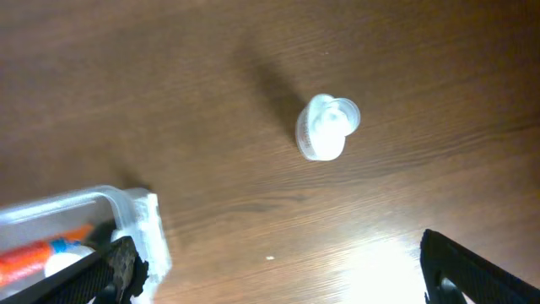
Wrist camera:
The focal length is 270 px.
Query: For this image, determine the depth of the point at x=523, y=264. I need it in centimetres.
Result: Maybe 35.1 cm.
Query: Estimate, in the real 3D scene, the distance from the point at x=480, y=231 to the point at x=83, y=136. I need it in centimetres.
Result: Roughly 52.5 cm in a straight line.
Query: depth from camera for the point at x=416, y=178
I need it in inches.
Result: Roughly 13.8 in.
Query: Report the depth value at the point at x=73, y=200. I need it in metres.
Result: Roughly 0.252 m.
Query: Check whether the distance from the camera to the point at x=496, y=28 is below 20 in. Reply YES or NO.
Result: YES
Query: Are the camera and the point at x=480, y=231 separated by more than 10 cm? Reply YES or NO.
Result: YES
